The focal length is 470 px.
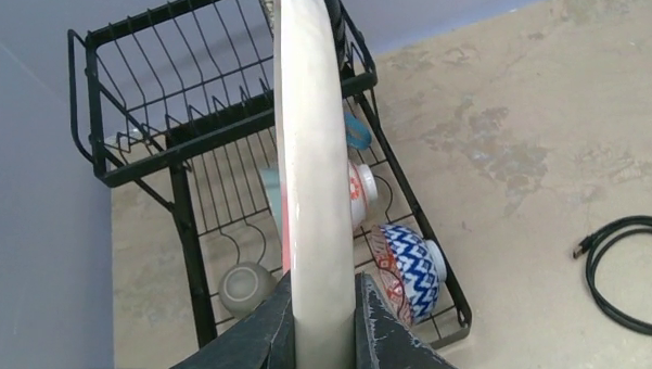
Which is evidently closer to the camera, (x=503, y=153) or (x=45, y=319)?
(x=45, y=319)

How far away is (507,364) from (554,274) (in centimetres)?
12.1

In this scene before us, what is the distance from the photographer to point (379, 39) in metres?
0.76

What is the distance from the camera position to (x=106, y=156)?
1.507 feet

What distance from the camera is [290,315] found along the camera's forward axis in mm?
101

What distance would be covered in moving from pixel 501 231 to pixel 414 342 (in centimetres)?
52.4

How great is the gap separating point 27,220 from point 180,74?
29.4 cm

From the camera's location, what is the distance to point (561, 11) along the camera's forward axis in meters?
0.72

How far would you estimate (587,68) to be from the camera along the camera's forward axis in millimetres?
660

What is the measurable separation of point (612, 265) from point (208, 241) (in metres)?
0.51

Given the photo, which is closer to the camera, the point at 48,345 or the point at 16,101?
the point at 48,345

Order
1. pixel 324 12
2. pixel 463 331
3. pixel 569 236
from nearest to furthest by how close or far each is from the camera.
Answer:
pixel 324 12
pixel 463 331
pixel 569 236

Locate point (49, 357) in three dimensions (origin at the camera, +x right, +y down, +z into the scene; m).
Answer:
(-0.308, 0.193, 0.532)

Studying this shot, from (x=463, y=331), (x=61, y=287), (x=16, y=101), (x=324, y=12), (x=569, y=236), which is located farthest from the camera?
(x=16, y=101)

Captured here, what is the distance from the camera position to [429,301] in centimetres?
46.0

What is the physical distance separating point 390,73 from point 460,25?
0.478ft

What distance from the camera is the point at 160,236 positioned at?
678 mm

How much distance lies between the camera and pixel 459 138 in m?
0.65

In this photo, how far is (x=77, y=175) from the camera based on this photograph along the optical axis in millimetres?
709

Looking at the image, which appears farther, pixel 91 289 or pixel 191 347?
pixel 91 289

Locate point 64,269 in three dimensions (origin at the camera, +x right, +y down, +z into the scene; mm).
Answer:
(-330, 108, 608)

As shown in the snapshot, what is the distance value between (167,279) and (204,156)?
190mm

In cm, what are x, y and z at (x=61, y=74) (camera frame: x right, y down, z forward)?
(-38.0, -15.8, 70.2)
